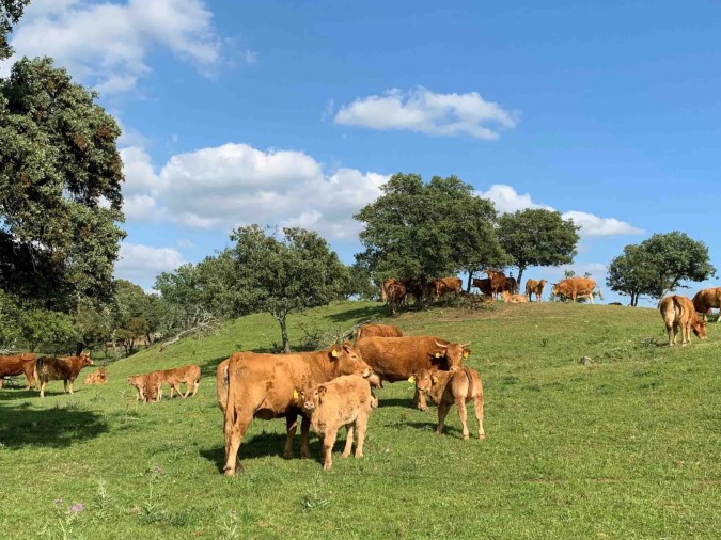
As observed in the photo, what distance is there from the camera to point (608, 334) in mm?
35870

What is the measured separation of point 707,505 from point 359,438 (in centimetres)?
664

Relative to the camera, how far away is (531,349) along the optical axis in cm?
3238

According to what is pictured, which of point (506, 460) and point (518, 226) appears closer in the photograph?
point (506, 460)

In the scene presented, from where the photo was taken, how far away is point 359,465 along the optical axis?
11.7 metres

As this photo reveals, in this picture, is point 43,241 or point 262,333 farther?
point 262,333

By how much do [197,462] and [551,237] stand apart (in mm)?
55704

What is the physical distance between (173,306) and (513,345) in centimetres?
5061

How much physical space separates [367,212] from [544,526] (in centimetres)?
4727

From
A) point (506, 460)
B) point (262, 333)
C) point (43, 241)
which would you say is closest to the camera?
point (506, 460)

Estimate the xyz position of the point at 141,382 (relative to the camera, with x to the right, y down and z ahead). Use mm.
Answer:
(-10635, 5487, 26807)

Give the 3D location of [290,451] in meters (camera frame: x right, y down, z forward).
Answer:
(-1.64, 4.21, 12.82)

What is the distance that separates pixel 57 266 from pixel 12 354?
23692 millimetres

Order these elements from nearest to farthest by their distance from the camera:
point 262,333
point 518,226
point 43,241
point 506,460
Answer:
point 506,460 < point 43,241 < point 262,333 < point 518,226

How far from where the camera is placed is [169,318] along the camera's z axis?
69866 mm

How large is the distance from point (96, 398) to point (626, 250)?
210 ft

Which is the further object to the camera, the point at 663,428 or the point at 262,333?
the point at 262,333

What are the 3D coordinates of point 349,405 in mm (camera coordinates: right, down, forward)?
(-253, 3001, 12428)

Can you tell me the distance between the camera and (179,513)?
8.88 m

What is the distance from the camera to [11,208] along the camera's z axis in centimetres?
1322

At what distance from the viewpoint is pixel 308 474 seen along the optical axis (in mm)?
11121

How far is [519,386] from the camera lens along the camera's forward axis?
69.0 ft

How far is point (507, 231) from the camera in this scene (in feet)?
209
